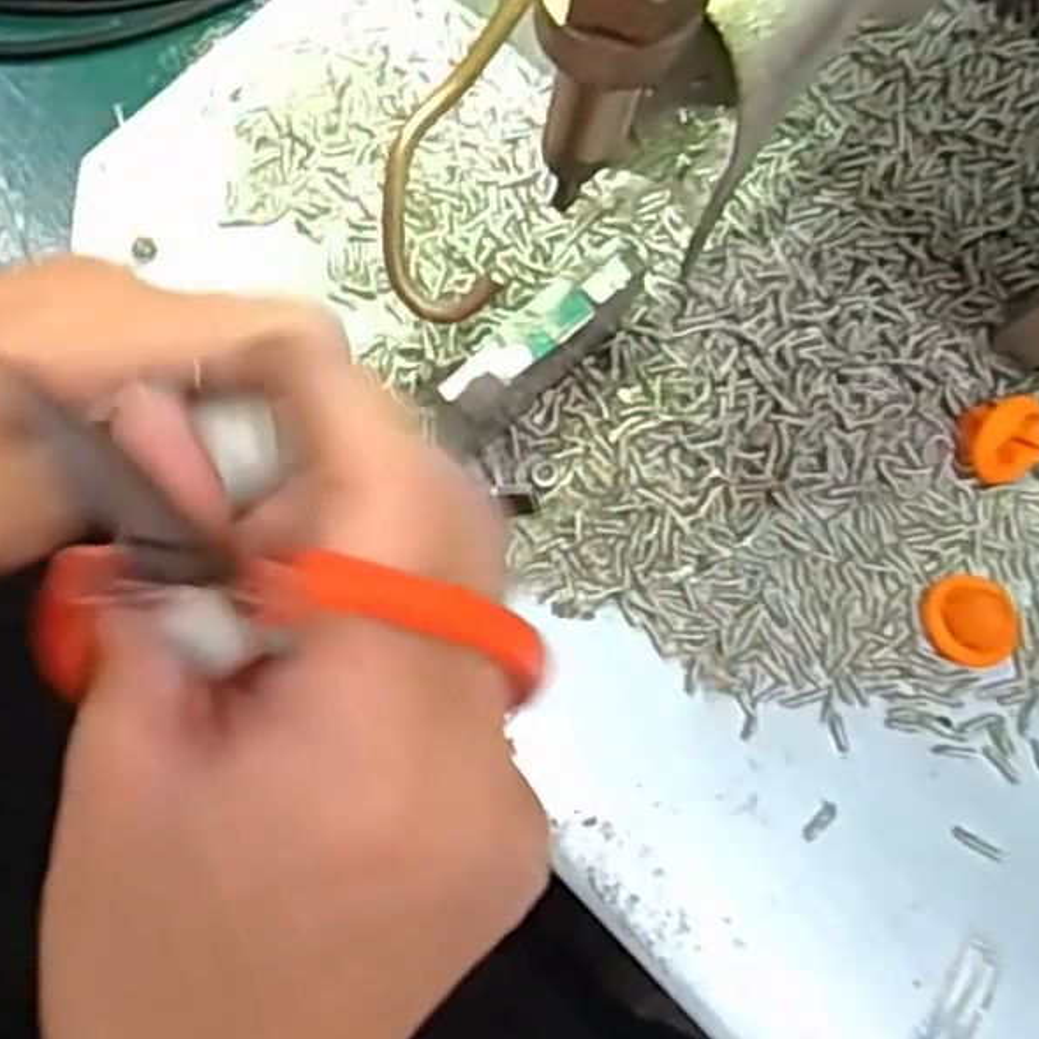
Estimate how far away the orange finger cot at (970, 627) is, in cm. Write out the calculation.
Edge pixels: (920, 620), (1021, 621)
Physical size ≈ 2.2 cm
Apparent size = √((1021 − 920)² + (621 − 620)²) = 101 px
Focal length ≈ 1090 px
Depth = focal length × physical size ÷ apparent size = 1090 × 2.2 ÷ 101 = 23.7 cm
